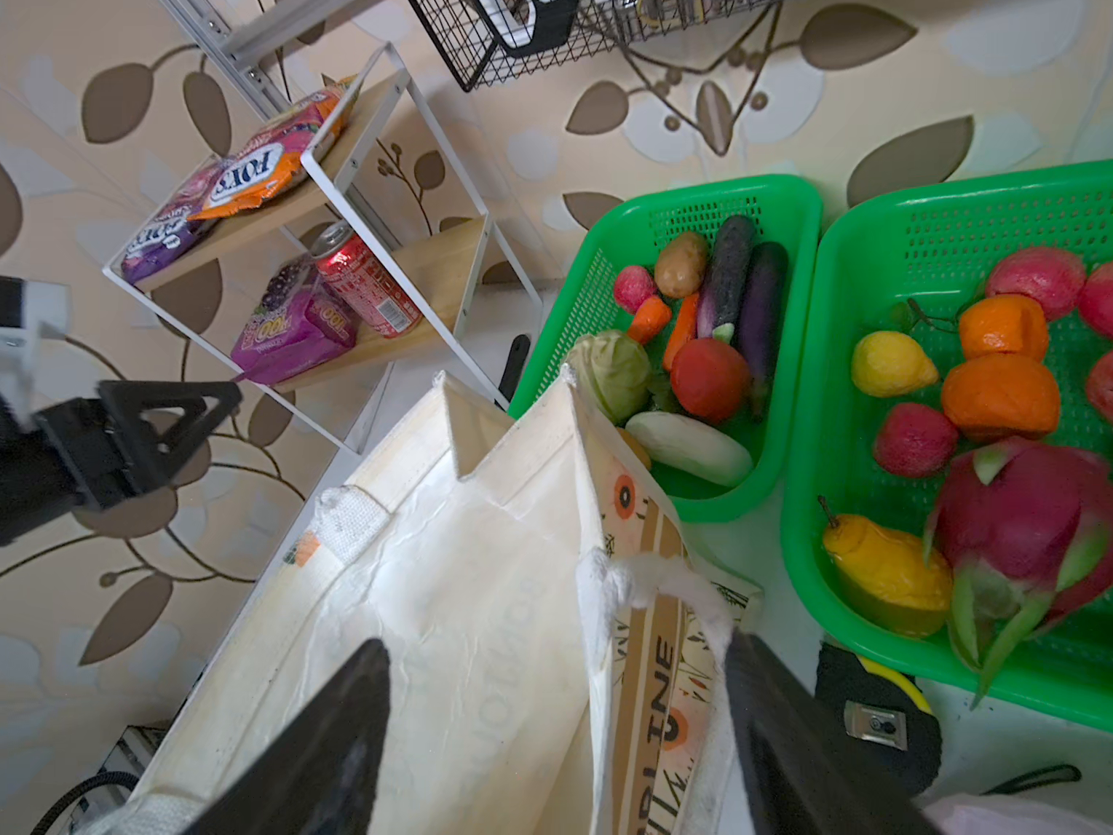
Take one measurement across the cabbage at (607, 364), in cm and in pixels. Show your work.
Physical size ≈ 9.0 cm
Edges: (582, 336), (645, 404)
Apparent size = sqrt((645 - 582)^2 + (404 - 336)^2) = 93 px
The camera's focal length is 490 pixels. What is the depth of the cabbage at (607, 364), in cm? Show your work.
Depth = focal length * physical size / apparent size = 490 * 9.0 / 93 = 47.4 cm
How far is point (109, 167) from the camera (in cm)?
57.8
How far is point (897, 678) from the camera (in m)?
0.311
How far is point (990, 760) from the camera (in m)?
0.295
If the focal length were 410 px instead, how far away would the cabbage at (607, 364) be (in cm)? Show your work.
Depth = focal length * physical size / apparent size = 410 * 9.0 / 93 = 39.7 cm
